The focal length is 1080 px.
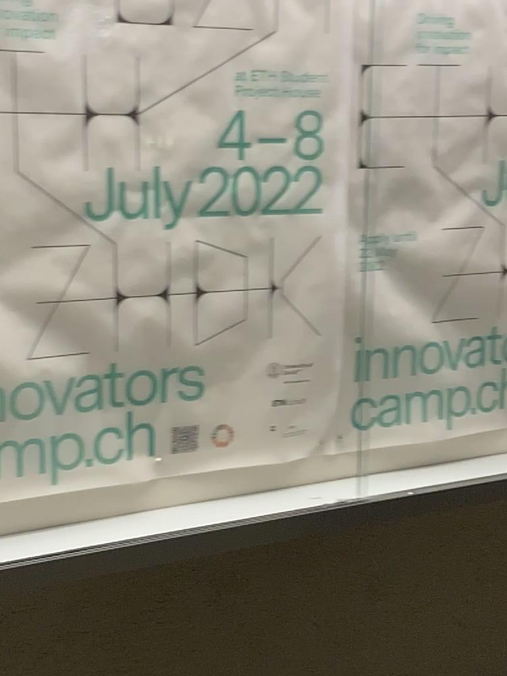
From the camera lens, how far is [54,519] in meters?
2.04

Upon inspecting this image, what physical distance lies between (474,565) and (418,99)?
1.10 meters

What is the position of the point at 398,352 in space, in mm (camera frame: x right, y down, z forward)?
(309, 30, 2320)

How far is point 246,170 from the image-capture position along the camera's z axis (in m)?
2.07

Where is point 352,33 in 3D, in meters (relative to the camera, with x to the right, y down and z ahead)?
(0.19, -0.60, 2.11)

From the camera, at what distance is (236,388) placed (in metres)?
2.15

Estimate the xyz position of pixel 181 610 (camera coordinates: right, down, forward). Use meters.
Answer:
(-0.15, 0.56, 2.24)

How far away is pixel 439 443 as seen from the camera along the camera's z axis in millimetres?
2415

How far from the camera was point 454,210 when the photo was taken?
7.57ft

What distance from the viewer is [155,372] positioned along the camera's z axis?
2069 millimetres

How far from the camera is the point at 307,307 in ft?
7.19

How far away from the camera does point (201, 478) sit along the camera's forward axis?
2.16 m

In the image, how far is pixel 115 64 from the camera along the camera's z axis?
1.91m
